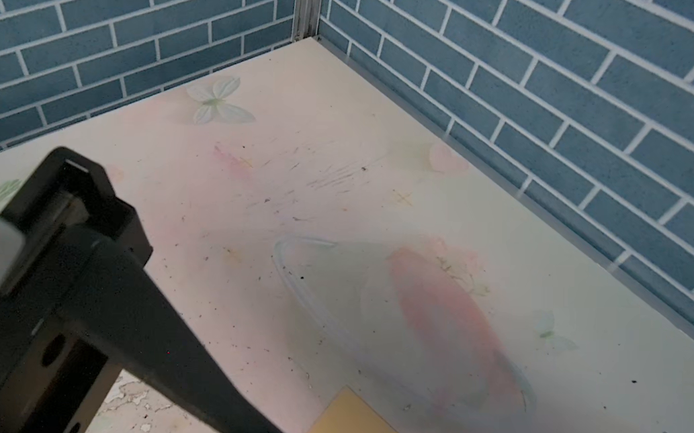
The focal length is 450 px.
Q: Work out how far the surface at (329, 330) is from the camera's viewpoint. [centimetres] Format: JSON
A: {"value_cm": 45.3}
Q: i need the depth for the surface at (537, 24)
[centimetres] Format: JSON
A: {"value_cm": 55.6}
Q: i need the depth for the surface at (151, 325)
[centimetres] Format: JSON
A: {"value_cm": 9.7}
